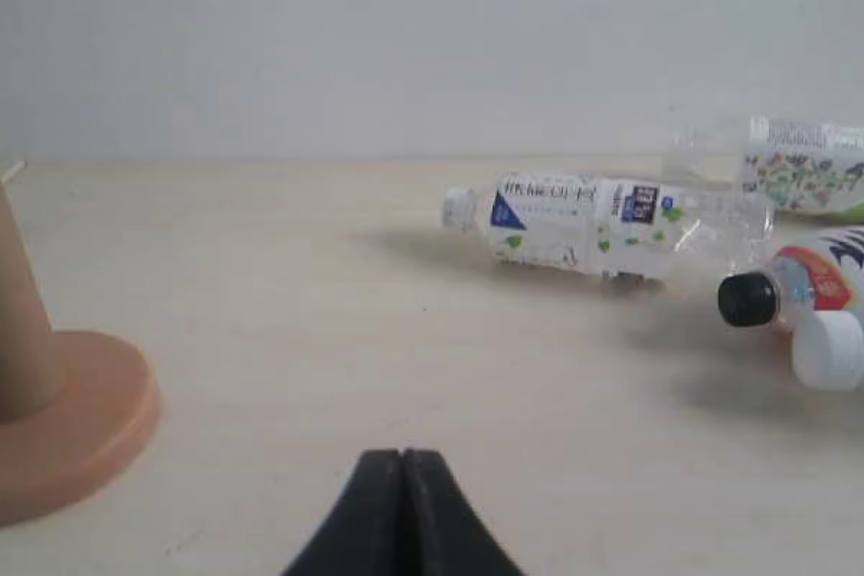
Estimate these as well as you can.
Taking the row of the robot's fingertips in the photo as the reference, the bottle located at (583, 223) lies above it.
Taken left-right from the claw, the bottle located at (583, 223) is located 5 in to the right.
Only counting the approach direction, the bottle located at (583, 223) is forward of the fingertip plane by 14 in.
